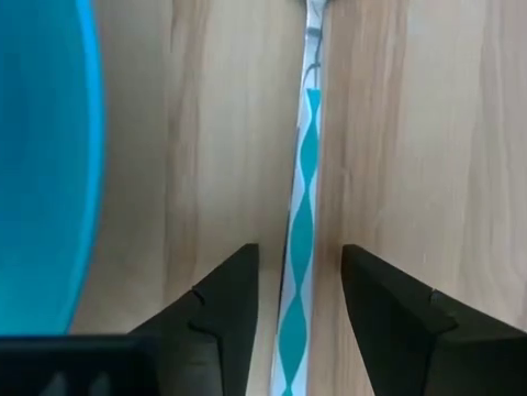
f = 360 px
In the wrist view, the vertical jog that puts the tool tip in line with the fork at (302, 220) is 15 millimetres up.
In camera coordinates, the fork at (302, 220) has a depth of 104 millimetres.
